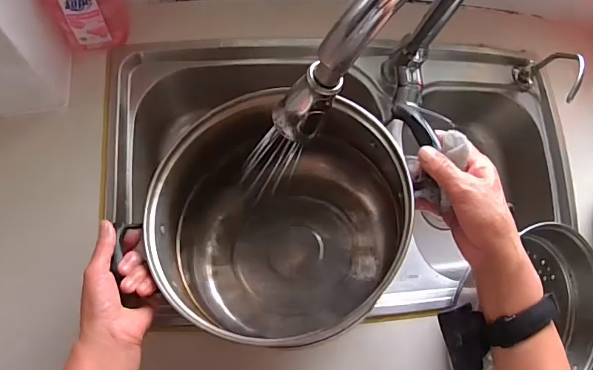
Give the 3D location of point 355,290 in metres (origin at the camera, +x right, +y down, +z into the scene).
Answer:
(0.074, 0.123, 0.533)

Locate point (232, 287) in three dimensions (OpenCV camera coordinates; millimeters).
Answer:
(-77, 128, 557)

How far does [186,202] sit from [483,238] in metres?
0.332

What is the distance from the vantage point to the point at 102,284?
0.393m

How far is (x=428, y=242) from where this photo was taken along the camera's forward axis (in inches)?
25.17

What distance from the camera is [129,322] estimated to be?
0.393m

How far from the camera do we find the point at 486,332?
14.75 inches

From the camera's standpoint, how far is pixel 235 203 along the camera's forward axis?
59.3cm

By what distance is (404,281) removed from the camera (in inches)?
24.66

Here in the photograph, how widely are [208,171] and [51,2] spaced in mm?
298

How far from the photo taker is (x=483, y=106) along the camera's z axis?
84.3cm

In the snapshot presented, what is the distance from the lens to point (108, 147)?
1.882 feet

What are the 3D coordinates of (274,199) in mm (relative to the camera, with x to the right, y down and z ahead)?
(-29, 19, 598)

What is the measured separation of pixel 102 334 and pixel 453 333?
1.078 feet

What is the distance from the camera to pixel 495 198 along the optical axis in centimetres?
38.0
